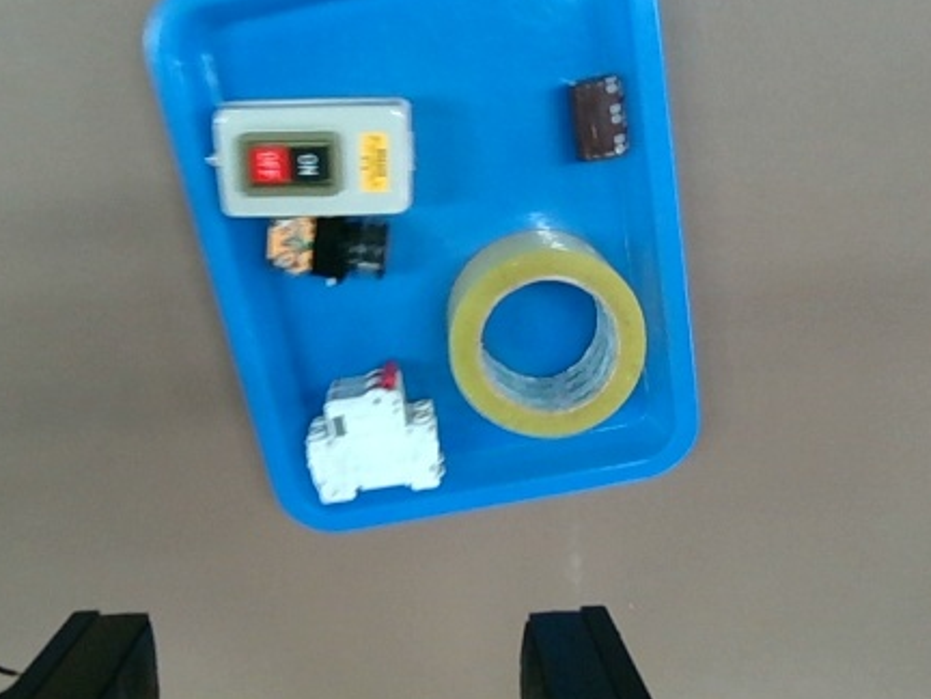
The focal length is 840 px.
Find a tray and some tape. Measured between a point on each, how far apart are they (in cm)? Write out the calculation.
Tray: at (475, 16), depth: about 45.8 cm
Tape: at (565, 404), depth: about 49.4 cm
Offset in the image plane: about 22.3 cm
Depth offset = 49.4 - 45.8 = 3.6 cm
Straight-line distance = sqrt(offset in the image plane^2 + depth offset^2) = sqrt(22.3^2 + 3.6^2) = 22.6 cm
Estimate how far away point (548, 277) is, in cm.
45.9
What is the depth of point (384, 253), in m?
0.477
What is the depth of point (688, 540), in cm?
56.9
